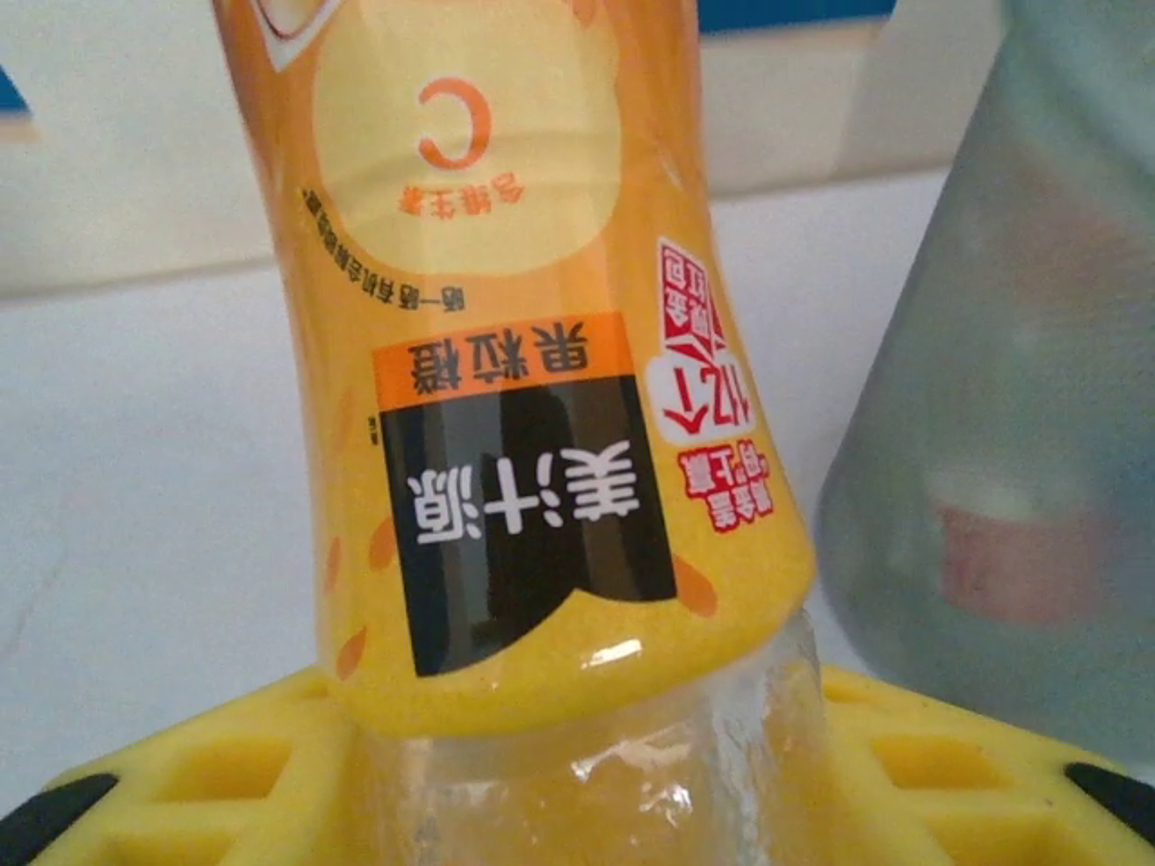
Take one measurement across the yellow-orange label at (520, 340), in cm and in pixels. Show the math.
Actual size ≈ 4.2 cm
Endpoints: (303, 375), (727, 307)
Apparent size = √((727 − 303)² + (375 − 307)²) = 429 px
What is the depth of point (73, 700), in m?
0.34
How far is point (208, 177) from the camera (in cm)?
46.2
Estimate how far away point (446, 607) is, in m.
0.06
